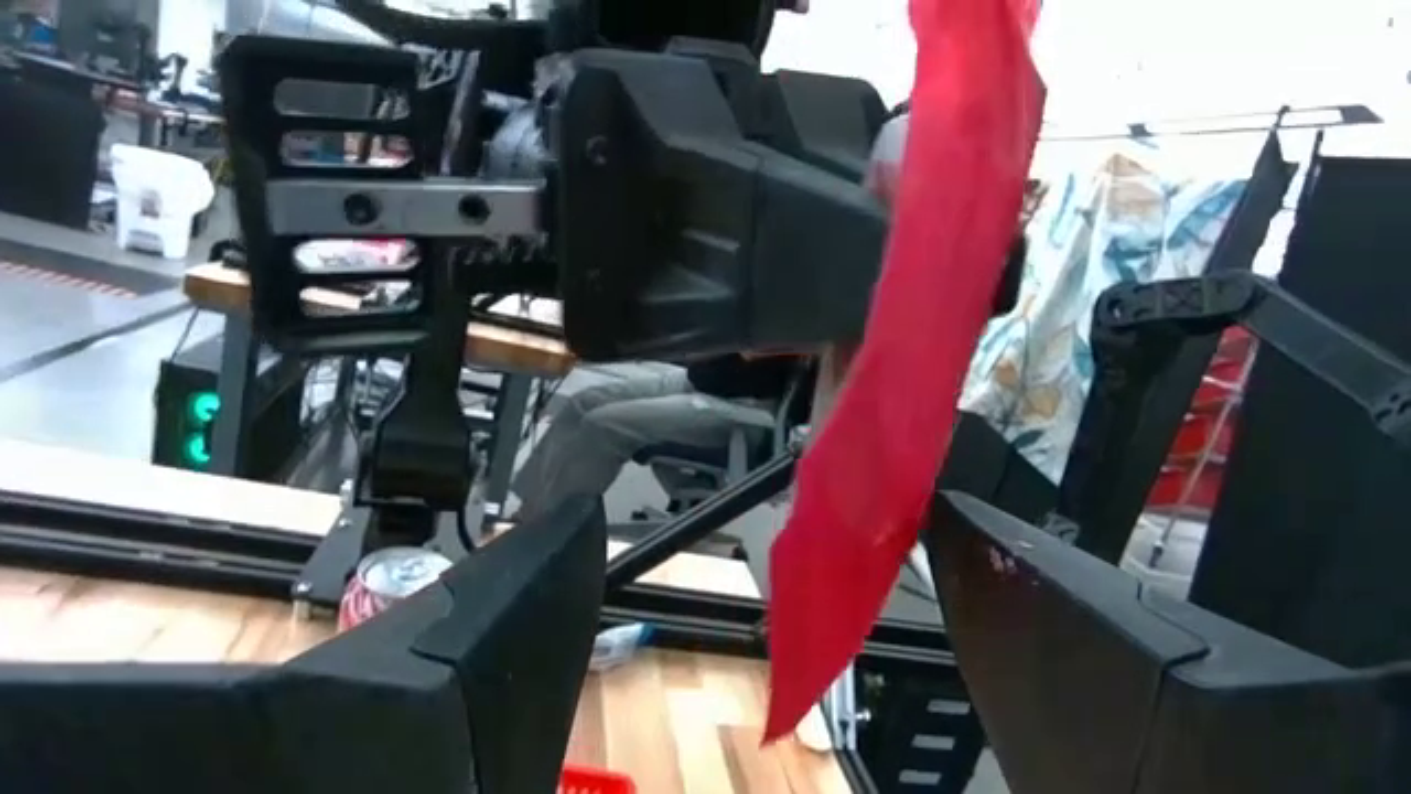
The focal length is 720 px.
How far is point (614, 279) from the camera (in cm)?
14.1
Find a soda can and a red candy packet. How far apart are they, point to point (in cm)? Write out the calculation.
Soda can: pixel (400, 570), depth ≈ 42.0 cm
Red candy packet: pixel (869, 466), depth ≈ 9.7 cm
Offset across the image ≈ 22.3 cm
Depth offset = 42.0 - 9.7 = 32.3 cm
Distance = √(offset across the image² + depth offset²) = √(22.3² + 32.3²) = 39.3 cm
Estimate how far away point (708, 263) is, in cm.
13.1
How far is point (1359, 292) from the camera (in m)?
1.446
